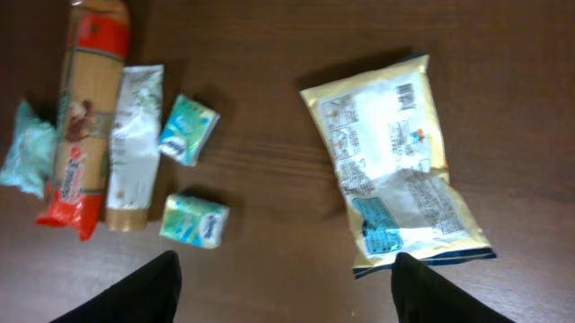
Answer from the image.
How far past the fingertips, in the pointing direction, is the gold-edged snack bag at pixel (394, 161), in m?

0.21m

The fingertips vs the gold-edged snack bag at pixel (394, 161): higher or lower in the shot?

Lower

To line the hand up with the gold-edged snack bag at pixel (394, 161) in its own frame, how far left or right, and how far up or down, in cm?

Right by 11cm, then down by 6cm

